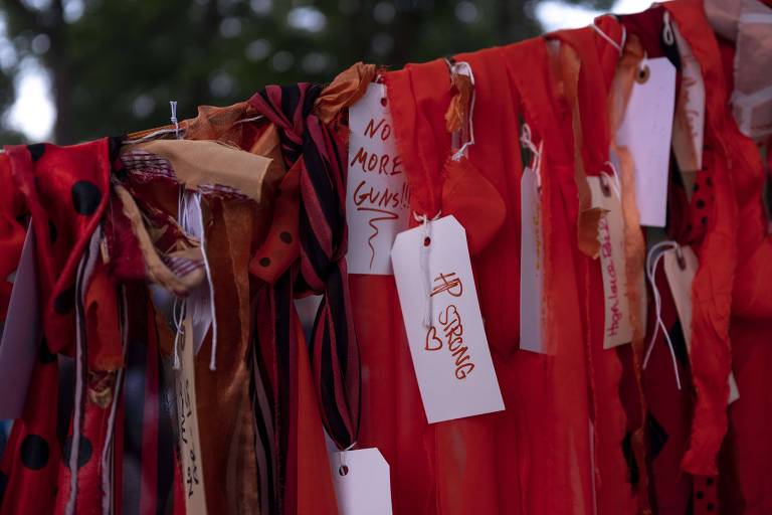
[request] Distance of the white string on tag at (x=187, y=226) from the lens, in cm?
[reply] Depth: 57.7 cm.
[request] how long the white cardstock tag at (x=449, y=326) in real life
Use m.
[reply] Roughly 0.120 m at its longest.
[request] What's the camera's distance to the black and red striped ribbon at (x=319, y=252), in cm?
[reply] 58.4 cm.
